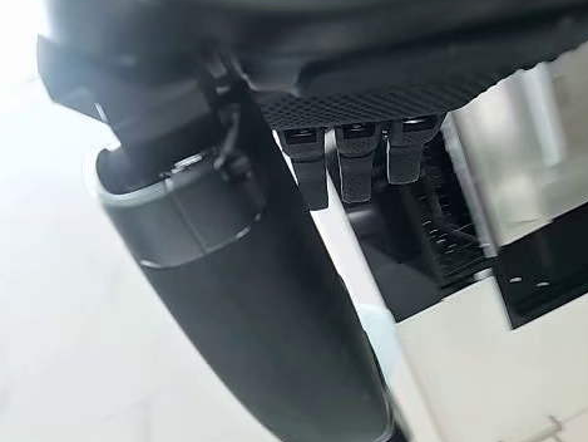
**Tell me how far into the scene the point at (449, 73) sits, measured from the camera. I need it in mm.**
63 mm

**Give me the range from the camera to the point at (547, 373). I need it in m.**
0.692 m

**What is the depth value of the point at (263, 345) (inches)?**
2.7 in

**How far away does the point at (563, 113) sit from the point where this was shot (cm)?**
41.6 cm

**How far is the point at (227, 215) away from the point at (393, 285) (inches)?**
22.9 in

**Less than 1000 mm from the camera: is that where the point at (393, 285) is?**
yep

